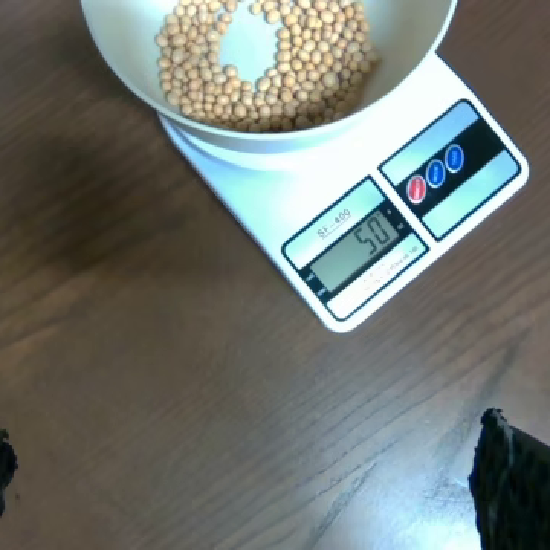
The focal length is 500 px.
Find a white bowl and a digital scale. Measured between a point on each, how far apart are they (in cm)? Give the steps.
White bowl: pixel (416, 23), depth ≈ 23.5 cm
Digital scale: pixel (355, 207), depth ≈ 28.6 cm
Gap in the image plane ≈ 8.3 cm
Depth gap = 28.6 - 23.5 = 5.1 cm
Total distance = sqrt(gap in the image plane^2 + depth gap^2) = sqrt(8.3^2 + 5.1^2) = 9.7 cm
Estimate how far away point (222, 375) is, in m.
0.30
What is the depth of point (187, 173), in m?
0.31
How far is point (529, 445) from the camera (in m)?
0.08
